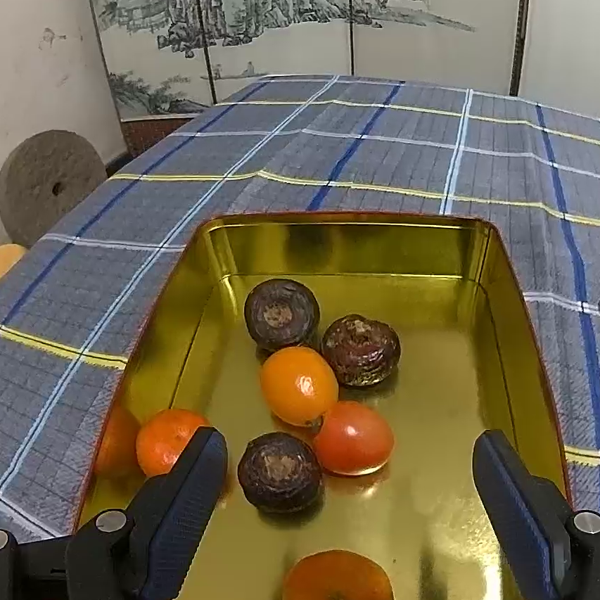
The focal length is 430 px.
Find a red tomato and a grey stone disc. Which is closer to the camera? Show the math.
Red tomato: at (355, 439), depth ≈ 17.1 cm
Grey stone disc: at (55, 169), depth ≈ 119.0 cm
Depths: 17.1 < 119.0
Closer to the camera: red tomato
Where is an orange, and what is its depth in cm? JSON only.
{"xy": [336, 594], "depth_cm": 12.3}
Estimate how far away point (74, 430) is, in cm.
19.9
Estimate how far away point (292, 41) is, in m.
1.056
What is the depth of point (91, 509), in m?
0.130
